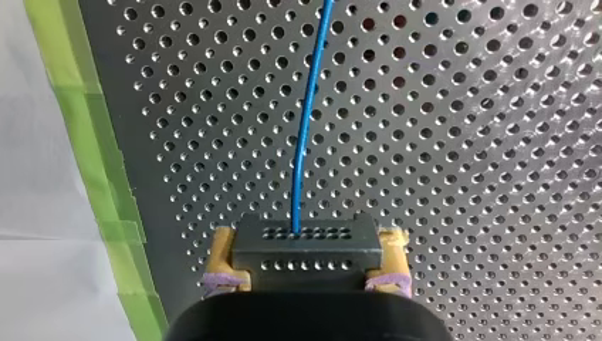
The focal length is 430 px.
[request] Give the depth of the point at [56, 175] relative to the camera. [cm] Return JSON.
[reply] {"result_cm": 37.4}
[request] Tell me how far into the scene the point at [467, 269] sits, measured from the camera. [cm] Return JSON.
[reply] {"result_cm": 37.7}
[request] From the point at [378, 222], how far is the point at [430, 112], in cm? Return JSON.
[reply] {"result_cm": 10.4}
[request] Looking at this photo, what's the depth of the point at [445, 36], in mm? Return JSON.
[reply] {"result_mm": 282}
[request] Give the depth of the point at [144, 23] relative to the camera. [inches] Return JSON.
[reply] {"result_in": 11.6}
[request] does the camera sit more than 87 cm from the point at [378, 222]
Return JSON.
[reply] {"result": false}
